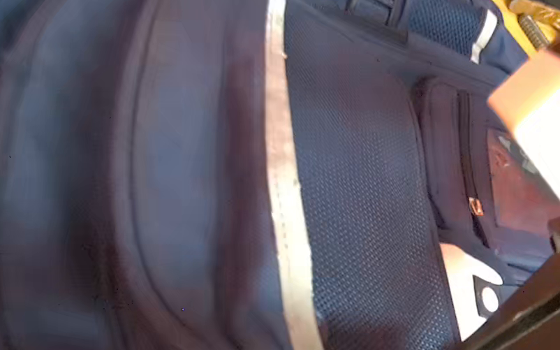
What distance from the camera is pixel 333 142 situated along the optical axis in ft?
0.78

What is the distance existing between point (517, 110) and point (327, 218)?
4.39 inches

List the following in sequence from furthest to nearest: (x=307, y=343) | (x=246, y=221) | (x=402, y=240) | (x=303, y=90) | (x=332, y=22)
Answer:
1. (x=332, y=22)
2. (x=303, y=90)
3. (x=402, y=240)
4. (x=246, y=221)
5. (x=307, y=343)

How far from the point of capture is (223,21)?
253 mm

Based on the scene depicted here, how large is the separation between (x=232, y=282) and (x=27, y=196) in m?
0.08

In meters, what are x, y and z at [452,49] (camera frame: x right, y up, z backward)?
(0.126, 0.087, -0.337)

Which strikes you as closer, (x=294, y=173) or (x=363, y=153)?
(x=294, y=173)

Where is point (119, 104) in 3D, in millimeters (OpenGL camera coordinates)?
(-55, 23, -202)

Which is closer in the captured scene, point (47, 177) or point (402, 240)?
point (47, 177)

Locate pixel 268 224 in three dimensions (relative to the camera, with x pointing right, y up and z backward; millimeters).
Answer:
(-3, -18, -191)

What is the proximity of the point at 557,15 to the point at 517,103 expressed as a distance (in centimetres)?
48.0

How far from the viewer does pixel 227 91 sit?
23.0cm

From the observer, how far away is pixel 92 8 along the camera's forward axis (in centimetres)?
23.8

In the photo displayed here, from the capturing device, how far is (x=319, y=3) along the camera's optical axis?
12.20 inches

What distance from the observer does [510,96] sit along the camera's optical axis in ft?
0.38

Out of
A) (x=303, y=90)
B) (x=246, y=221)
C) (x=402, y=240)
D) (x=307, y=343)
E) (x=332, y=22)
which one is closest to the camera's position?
(x=307, y=343)

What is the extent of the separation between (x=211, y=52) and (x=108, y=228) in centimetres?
9.1

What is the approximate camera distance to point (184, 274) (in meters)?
0.18

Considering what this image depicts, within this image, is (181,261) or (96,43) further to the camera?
(96,43)

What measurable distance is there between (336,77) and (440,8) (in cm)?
12.6

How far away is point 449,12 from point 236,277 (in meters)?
0.26

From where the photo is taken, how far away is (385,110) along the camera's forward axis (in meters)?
0.28

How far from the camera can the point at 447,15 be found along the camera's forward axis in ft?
1.11
